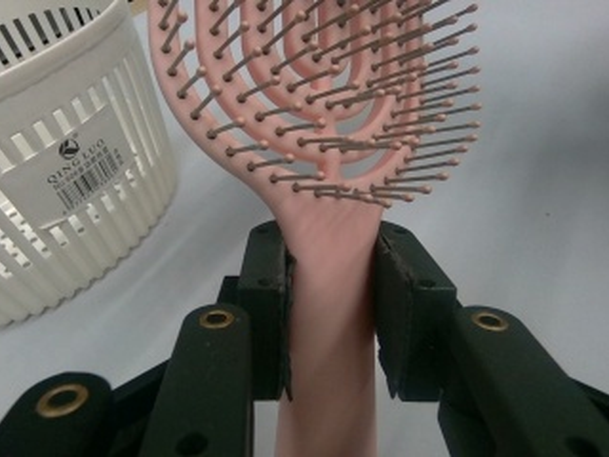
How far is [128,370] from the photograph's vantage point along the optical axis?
0.552 feet

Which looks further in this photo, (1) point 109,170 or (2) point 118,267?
(2) point 118,267

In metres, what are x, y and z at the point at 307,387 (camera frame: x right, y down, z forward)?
(0.001, 0.034, 0.088)

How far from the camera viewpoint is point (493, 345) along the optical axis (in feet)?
0.214

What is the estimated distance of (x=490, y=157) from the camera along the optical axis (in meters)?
0.242

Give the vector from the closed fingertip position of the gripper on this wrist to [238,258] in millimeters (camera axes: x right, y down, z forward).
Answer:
(-39, 7, 90)

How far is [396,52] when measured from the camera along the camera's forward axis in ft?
0.323

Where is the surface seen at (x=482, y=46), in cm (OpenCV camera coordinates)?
(13.9, -14.2, 32.6)

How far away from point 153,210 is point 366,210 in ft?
0.484

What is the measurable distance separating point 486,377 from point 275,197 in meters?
0.054

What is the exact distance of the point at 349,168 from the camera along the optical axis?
0.096m

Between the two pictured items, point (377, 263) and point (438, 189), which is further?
point (438, 189)

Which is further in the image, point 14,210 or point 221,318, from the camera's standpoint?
point 14,210

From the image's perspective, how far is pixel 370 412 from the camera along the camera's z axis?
0.300 ft

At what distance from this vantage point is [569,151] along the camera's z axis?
241 millimetres

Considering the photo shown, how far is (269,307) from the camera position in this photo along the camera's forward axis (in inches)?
3.00

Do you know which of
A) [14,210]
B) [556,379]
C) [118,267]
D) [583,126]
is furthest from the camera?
[583,126]

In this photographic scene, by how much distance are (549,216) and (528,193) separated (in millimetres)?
17

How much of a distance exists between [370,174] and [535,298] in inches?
5.10

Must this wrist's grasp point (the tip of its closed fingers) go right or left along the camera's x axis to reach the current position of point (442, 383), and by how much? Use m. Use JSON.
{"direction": "right", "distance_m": 0.020}

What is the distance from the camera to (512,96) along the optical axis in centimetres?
28.0

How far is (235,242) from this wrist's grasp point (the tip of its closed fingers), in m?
0.105

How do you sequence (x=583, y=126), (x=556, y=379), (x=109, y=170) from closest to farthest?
(x=556, y=379) < (x=109, y=170) < (x=583, y=126)

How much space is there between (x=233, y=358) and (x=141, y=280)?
0.503 feet

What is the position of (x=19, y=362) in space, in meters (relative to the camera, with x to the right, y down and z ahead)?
(-0.123, 0.058, 0.173)

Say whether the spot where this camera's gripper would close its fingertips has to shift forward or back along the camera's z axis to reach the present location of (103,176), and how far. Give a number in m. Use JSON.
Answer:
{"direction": "forward", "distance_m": 0.057}

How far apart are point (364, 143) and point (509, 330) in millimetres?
46
